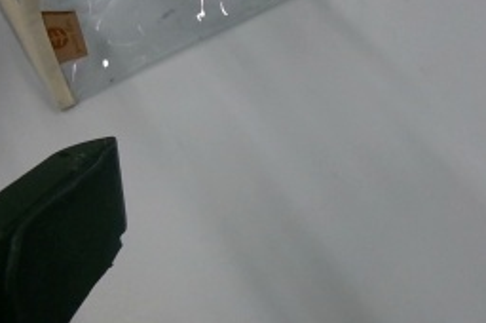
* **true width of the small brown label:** 1.6 centimeters.
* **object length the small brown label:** 2.9 centimeters.
